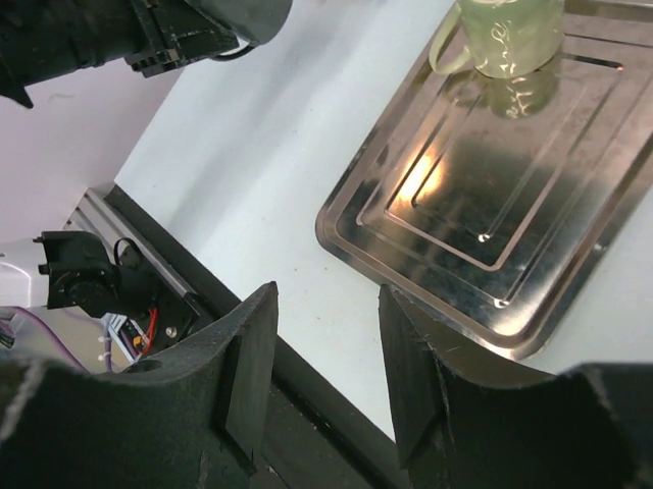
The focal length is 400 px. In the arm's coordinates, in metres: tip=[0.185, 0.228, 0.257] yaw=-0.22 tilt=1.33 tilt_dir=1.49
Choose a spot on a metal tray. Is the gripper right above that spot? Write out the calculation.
Metal tray: at (486, 193)
Where the gripper would land: (465, 361)
Offset right in the picture: about 0.040 m
Offset up in the picture: about 0.150 m
Picture right, in the arm's axes = (cos(yaw), sin(yaw)) = (cos(-0.22), sin(-0.22)) = (0.976, -0.218)
Picture up, in the arm's axes = (-sin(yaw), cos(yaw)) = (0.218, 0.976)
Move = offset right * picture right + offset up * picture up = 0.040 * (0.976, -0.218) + 0.150 * (0.218, 0.976) = (0.072, 0.138) m
Goal = tip + move = (0.185, 0.228) + (0.072, 0.138) = (0.257, 0.366) m
Length of the move = sqrt(0.072^2 + 0.138^2) = 0.156 m
Lined up (within 0.02 m)? 0.156 >= 0.02, so no
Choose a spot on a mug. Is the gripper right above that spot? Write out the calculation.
Mug: at (515, 36)
Where the gripper would land: (465, 361)
Offset right in the picture: about 0.093 m
Offset up in the picture: about 0.265 m
Picture right, in the arm's axes = (cos(yaw), sin(yaw)) = (cos(-0.22), sin(-0.22)) = (0.976, -0.218)
Picture up, in the arm's axes = (-sin(yaw), cos(yaw)) = (0.218, 0.976)
Move = offset right * picture right + offset up * picture up = 0.093 * (0.976, -0.218) + 0.265 * (0.218, 0.976) = (0.149, 0.238) m
Goal = tip + move = (0.185, 0.228) + (0.149, 0.238) = (0.334, 0.466) m
Length of the move = sqrt(0.149^2 + 0.238^2) = 0.281 m
Lined up (within 0.02 m)? 0.281 >= 0.02, so no
